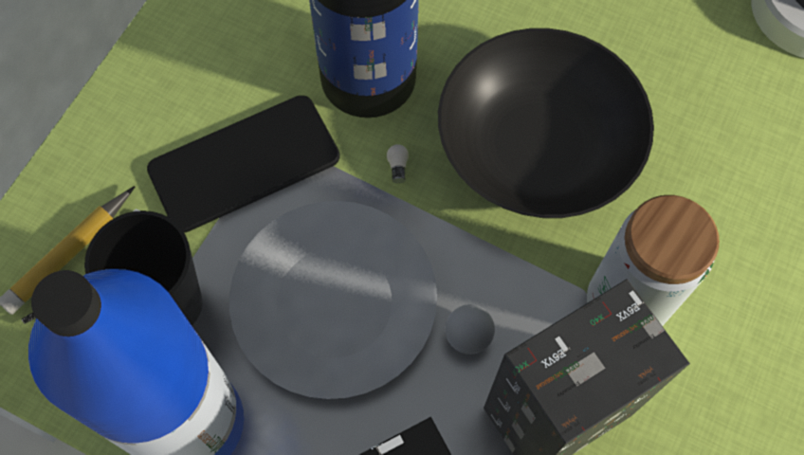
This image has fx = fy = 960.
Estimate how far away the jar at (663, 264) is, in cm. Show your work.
Real size ≈ 6.5 cm
Endpoints: (615, 238), (698, 284)
Apparent size = √((698 - 615)² + (284 - 238)²) = 95 px
Depth = focal length × real size / apparent size = 960 × 6.5 / 95 = 65.7 cm
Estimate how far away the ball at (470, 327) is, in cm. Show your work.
Real size ≈ 3.9 cm
Endpoints: (470, 304), (470, 354)
Apparent size = 354 - 304 = 50 px
Depth = focal length × real size / apparent size = 960 × 3.9 / 50 = 74.9 cm
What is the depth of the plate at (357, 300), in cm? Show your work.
Real size ≈ 16.8 cm
Endpoints: (229, 300), (436, 300)
Apparent size = 436 - 229 = 207 px
Depth = focal length × real size / apparent size = 960 × 16.8 / 207 = 77.9 cm
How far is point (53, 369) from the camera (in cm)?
51.4
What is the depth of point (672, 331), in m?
0.794
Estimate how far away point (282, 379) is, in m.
0.758
